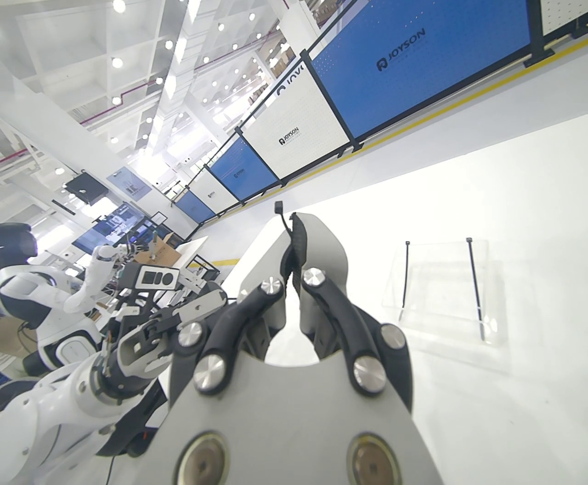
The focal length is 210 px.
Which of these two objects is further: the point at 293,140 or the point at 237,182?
the point at 237,182

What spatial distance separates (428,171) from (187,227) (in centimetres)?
490.8

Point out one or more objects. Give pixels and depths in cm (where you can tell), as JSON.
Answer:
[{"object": "zip tie", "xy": [278, 207]}, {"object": "desk", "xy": [460, 192], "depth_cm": 33.2}]

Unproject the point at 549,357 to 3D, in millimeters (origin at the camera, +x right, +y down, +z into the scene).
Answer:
(195, 106, 165)

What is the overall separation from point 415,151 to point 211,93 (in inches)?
201.89

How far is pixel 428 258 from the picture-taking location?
289mm

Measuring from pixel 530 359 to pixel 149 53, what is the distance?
5.576 m

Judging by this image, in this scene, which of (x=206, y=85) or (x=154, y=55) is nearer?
(x=154, y=55)

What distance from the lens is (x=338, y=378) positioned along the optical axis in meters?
0.057

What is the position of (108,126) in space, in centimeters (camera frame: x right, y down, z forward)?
(-382.0, -192.3, 389.0)

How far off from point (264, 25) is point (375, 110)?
4.419 metres

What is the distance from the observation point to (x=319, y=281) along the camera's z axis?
0.083m

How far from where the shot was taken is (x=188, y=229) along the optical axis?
14.451ft

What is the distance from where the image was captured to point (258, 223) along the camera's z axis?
2.833m

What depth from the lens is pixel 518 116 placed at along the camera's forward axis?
4.209 feet

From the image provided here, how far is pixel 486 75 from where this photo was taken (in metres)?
1.622

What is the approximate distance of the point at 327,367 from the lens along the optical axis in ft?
0.195

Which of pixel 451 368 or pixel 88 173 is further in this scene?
pixel 88 173
